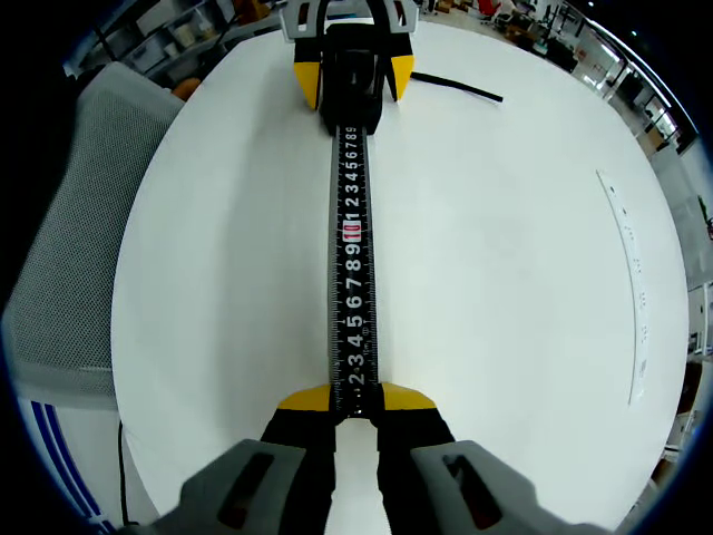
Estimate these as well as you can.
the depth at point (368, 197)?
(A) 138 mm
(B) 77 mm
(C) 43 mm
A
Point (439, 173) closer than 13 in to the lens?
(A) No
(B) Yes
B
